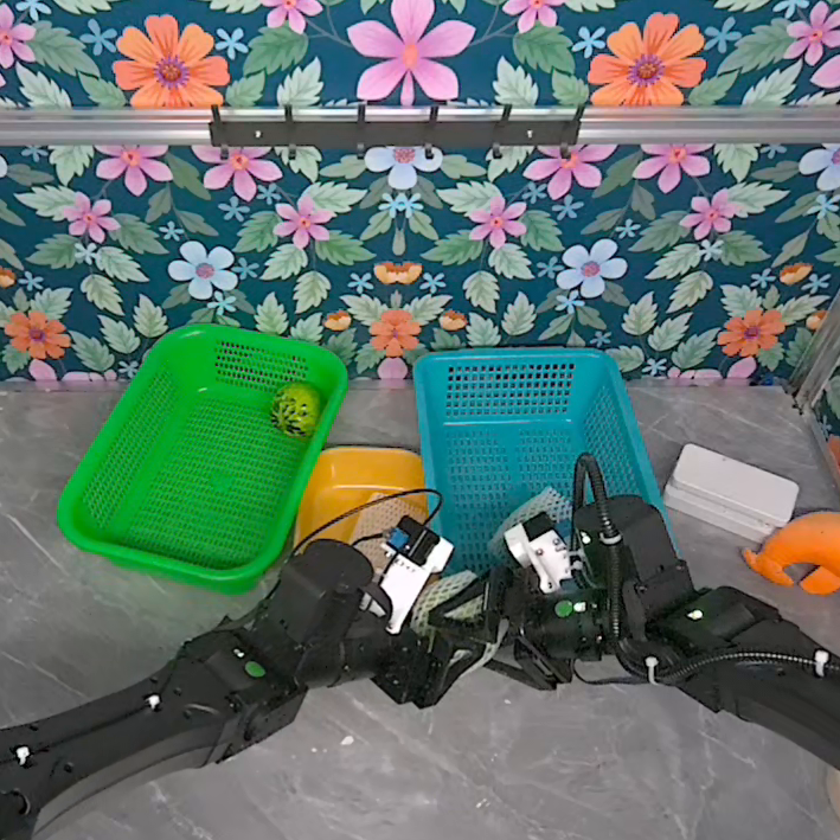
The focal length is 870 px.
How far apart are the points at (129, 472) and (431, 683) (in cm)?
53.7
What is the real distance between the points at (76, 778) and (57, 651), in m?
0.52
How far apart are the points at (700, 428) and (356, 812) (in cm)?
69.7
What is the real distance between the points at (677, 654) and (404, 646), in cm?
21.4
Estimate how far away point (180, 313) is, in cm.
116.0
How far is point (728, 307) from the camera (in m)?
1.17
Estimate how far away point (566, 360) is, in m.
1.13
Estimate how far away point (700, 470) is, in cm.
107.9
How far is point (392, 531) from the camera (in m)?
0.71
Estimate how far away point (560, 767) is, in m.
0.89
